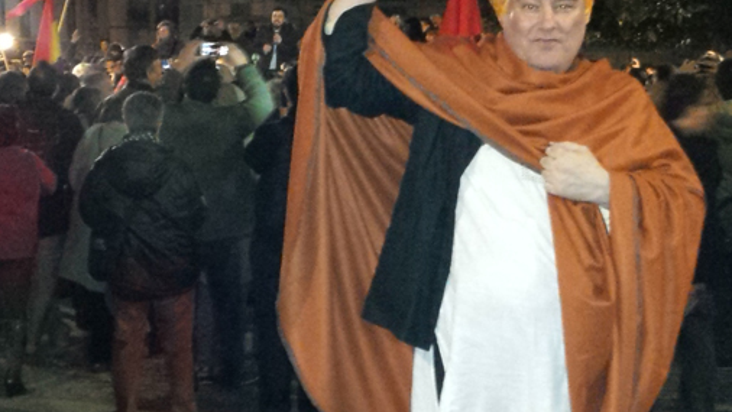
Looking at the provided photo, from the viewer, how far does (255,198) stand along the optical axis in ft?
29.1

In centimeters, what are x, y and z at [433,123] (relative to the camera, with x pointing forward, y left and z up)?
(381, -16, 20)

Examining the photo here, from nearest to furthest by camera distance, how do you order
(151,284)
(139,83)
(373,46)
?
(373,46)
(151,284)
(139,83)

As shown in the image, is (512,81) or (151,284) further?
(151,284)

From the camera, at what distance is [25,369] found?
1017cm

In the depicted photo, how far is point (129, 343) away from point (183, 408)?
1.49 feet

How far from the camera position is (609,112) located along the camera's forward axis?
3823 mm

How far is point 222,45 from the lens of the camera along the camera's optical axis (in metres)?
12.1

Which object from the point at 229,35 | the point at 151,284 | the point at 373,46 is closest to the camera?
the point at 373,46

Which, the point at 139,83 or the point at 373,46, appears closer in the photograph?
the point at 373,46

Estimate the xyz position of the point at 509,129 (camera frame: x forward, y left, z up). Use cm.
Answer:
(368, -34, 18)

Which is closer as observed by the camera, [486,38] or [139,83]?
[486,38]

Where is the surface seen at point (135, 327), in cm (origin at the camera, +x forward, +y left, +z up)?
(829, 125, -66)

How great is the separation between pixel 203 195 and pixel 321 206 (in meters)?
4.90

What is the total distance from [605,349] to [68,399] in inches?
235

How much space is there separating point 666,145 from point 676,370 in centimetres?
644

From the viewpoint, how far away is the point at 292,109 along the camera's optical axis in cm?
885

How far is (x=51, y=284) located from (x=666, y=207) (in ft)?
22.6

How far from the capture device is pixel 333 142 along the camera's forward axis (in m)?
3.99

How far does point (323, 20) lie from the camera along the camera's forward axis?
3.76 metres

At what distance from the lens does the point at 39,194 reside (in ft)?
30.7

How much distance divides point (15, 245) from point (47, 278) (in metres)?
1.02

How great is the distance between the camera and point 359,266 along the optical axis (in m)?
4.04
